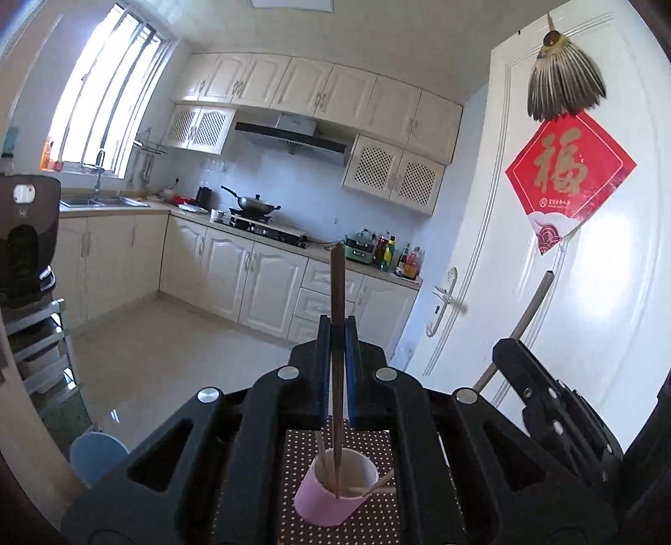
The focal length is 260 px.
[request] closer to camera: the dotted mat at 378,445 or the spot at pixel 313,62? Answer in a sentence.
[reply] When the dotted mat at 378,445 and the spot at pixel 313,62 are compared by distance to the camera, the closer is the dotted mat at 378,445.
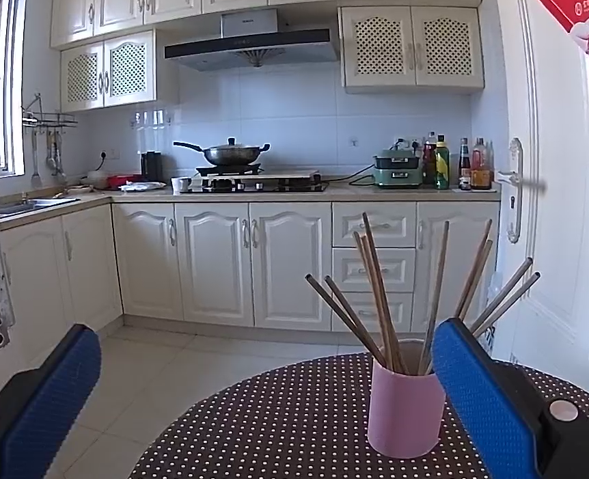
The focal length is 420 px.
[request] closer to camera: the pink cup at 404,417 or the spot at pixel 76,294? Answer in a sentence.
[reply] When the pink cup at 404,417 and the spot at pixel 76,294 are compared by distance to the camera, the closer is the pink cup at 404,417.
